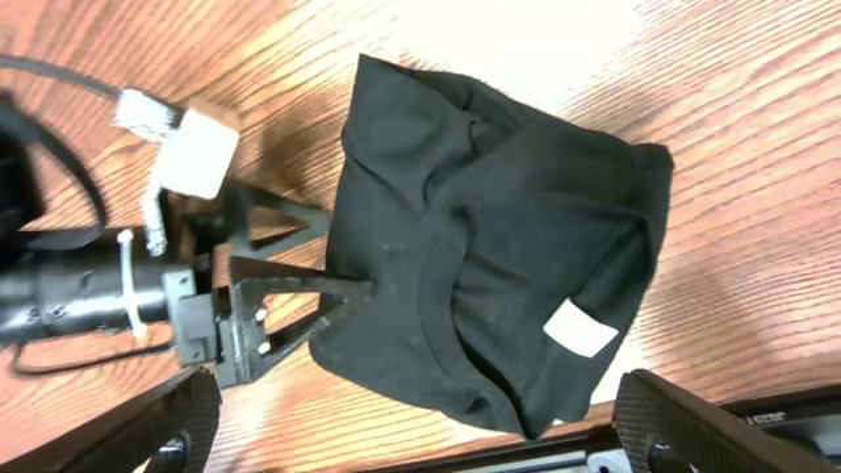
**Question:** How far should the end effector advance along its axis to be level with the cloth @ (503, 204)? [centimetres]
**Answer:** 17.1

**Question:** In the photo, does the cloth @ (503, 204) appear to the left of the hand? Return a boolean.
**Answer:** false

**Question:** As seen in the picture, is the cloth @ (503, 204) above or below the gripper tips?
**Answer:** above

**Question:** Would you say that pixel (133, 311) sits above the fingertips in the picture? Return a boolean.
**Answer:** true

